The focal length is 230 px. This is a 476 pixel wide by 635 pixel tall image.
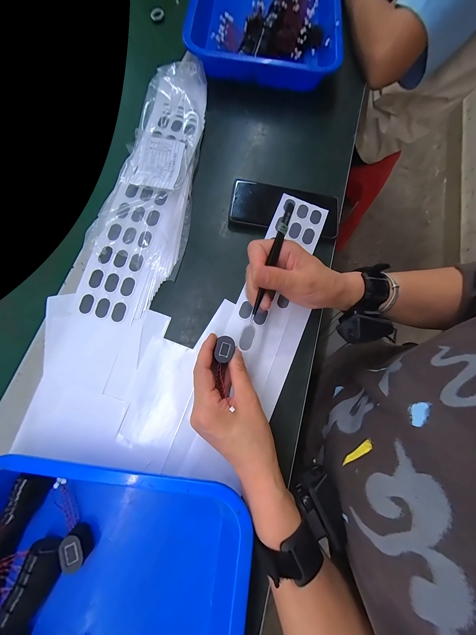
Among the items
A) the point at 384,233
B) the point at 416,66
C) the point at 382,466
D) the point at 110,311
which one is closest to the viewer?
the point at 382,466

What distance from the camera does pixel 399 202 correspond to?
1223mm

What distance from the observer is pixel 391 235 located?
117.9 cm

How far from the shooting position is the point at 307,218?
0.331 metres

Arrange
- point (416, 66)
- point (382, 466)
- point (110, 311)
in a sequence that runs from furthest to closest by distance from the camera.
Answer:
point (416, 66), point (110, 311), point (382, 466)

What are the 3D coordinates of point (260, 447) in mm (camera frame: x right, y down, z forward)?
(21, 120, 208)

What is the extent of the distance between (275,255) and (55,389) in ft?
0.961

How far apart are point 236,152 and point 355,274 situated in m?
0.287

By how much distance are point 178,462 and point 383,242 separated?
135.0cm

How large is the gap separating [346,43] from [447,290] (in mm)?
513

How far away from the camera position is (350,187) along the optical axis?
2.741ft

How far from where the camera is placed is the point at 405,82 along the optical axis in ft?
1.554

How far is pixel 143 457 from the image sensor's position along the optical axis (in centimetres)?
24.9

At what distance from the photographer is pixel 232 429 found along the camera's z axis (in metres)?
0.209

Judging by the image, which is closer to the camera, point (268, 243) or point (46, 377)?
point (268, 243)

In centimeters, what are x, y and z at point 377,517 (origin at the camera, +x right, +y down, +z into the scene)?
(11.3, 16.2, 18.3)

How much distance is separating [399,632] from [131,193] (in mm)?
495

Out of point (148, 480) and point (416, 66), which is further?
point (416, 66)

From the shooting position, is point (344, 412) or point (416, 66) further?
point (416, 66)

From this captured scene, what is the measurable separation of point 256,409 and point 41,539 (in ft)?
0.799

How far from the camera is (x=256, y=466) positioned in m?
0.204

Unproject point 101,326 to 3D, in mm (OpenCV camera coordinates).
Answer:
(-173, 11, 285)

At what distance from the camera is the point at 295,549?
0.193 meters
